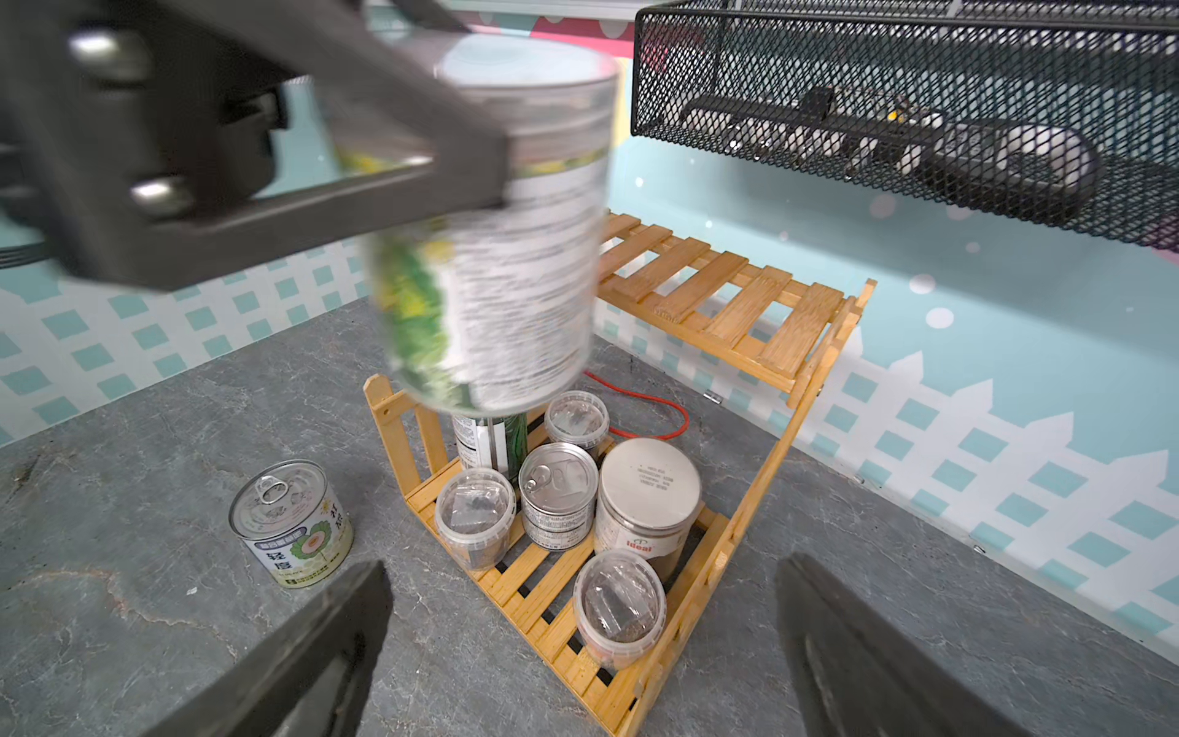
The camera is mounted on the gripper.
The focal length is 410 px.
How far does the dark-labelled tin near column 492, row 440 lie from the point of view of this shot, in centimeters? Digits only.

39.1

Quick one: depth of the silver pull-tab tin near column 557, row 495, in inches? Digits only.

15.1

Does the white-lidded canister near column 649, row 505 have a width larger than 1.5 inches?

Yes.

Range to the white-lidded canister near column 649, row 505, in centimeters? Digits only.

33.3

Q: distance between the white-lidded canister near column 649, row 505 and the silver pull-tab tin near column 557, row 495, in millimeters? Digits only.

93

